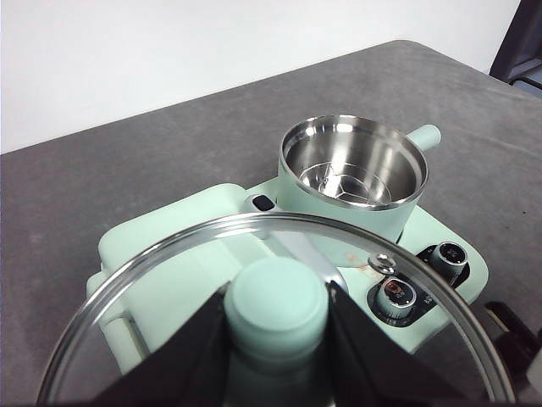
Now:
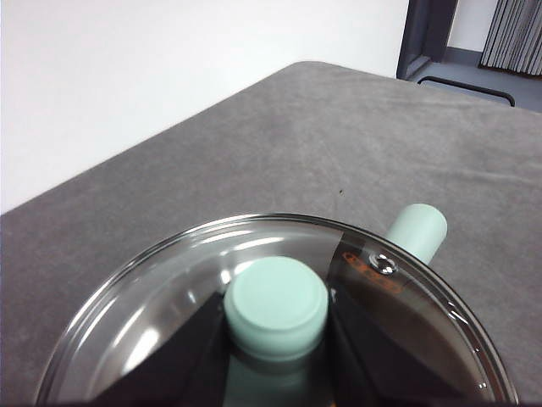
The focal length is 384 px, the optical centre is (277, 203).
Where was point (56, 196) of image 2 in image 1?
[225, 94]
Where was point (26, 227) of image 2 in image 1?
[210, 107]
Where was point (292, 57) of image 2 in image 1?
[395, 35]
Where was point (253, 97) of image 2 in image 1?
[357, 60]
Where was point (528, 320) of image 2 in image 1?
[484, 216]
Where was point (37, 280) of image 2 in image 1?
[218, 133]
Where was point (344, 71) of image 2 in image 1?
[433, 54]
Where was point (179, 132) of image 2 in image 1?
[301, 73]
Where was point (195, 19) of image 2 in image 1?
out of view
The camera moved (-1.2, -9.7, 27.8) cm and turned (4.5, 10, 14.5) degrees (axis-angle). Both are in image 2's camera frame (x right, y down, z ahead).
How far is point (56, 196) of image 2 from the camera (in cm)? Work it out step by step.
Same point in image 1: (225, 94)
Lens distortion: small
With the camera's turn undone = (225, 94) rotated by (-4.5, -10, -14.5) degrees = (134, 147)
Disparity in x = 134 - 56 = 78 px
Pixels from centre = 134 - 277 = -143 px
Depth = (focal length * move right - pixels from centre * move ahead) / disparity = (384 * (-1.2) - (-143) * 27.8) / 78 = (-460.8 - (-3975.4)) / 78 = 3514.6 / 78 = 45.1 cm
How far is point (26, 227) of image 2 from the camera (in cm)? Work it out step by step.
Same point in image 1: (210, 107)
Lens distortion: small
With the camera's turn undone = (210, 107) rotated by (-4.5, -10, -14.5) degrees = (121, 163)
Disparity in x = 121 - 26 = 95 px
Pixels from centre = 121 - 277 = -156 px
Depth = (focal length * move right - pixels from centre * move ahead) / disparity = (384 * (-1.2) - (-156) * 27.8) / 95 = (-460.8 - (-4336.8)) / 95 = 3876 / 95 = 40.8 cm
